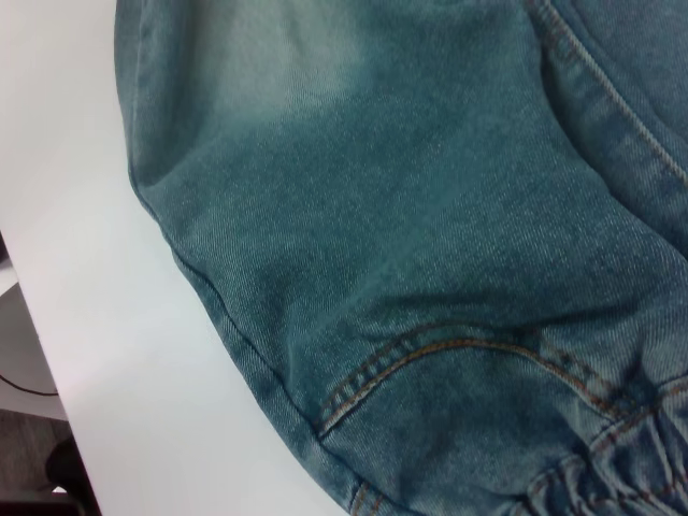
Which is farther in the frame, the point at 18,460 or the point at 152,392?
the point at 18,460

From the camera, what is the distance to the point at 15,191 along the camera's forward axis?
1.193 feet

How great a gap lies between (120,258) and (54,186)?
0.226ft

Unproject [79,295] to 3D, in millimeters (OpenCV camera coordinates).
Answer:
(-134, 18, 324)

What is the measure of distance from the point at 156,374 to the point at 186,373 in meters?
0.016

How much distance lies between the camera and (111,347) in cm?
30.7

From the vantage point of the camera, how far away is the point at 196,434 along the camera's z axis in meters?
0.278

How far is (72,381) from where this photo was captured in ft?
1.011

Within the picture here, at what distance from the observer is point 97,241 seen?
33.2 cm

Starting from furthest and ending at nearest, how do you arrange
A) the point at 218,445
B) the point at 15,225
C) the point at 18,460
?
the point at 18,460
the point at 15,225
the point at 218,445

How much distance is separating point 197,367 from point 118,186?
0.112 metres

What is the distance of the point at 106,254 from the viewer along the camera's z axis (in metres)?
0.327

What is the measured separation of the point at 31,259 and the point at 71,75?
112 mm

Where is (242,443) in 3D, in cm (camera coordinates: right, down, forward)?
(-4.5, 7.6, 26.9)

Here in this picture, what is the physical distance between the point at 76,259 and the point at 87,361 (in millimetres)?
55

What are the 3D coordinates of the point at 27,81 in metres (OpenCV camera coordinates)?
(-0.193, -0.106, 0.392)

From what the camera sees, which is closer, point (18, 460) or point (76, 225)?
point (76, 225)

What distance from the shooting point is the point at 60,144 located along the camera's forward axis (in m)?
0.363

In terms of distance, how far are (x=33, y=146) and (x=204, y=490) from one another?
223 mm

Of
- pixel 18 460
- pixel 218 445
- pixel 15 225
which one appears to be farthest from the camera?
pixel 18 460

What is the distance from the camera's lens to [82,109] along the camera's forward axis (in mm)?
367

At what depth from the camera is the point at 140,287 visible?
31.3 cm
